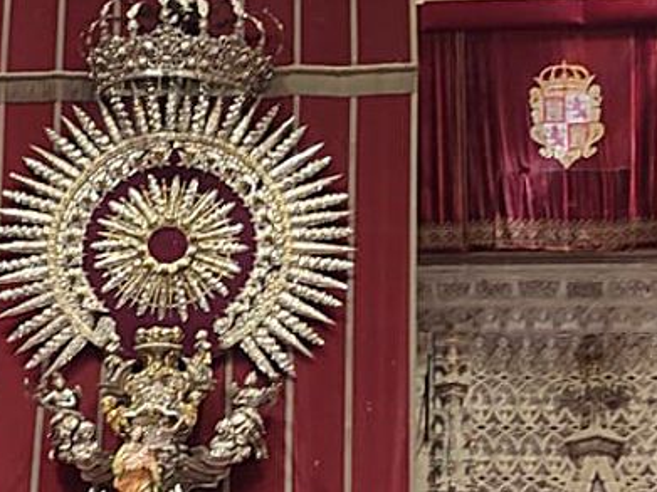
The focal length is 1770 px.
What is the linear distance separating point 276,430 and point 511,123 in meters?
3.16

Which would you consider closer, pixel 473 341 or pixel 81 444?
pixel 81 444

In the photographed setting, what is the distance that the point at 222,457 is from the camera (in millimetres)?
10743

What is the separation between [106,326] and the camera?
36.6 ft

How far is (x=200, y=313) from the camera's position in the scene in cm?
1131

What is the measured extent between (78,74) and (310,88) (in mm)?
1562

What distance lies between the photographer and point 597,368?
503 inches

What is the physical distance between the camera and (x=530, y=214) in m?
12.7

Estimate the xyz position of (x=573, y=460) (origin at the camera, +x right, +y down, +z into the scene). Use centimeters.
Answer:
(171, 151, 1261)

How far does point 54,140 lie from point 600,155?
388 centimetres

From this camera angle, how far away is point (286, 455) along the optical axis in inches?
433

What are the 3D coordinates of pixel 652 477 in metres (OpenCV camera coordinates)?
(2.24, 1.61, 12.55)

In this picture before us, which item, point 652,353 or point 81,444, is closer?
point 81,444

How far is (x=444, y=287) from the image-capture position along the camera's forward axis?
42.2 ft

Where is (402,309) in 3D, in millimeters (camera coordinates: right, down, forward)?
(464, 407, 11342)

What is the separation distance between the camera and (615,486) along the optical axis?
40.9 ft

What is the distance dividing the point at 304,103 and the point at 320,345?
170 centimetres

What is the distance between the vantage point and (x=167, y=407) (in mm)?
10670

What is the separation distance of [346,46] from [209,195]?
1.41m

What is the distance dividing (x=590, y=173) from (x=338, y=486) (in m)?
3.23
